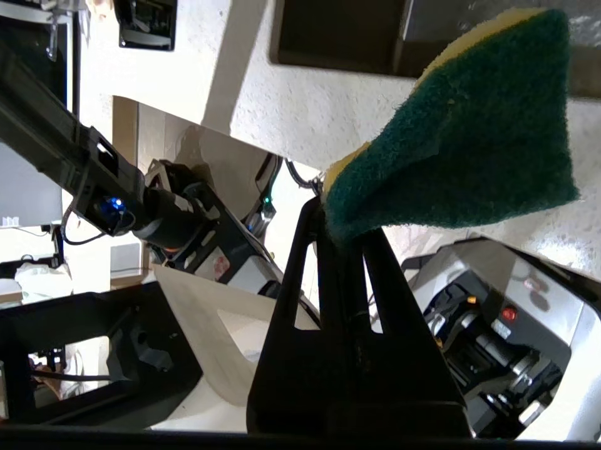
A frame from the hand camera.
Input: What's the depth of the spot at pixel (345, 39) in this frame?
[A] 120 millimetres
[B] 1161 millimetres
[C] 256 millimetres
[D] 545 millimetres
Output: D
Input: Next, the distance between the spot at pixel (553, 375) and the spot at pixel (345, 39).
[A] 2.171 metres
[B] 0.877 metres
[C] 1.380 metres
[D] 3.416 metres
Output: B
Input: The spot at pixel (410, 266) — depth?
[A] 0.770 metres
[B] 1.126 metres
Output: B
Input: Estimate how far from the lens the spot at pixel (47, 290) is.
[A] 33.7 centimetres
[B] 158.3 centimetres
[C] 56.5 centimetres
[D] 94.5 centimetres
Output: B
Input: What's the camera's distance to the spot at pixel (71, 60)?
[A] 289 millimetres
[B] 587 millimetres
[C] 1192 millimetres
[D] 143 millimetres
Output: C
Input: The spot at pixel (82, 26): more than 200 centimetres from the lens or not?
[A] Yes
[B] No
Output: B
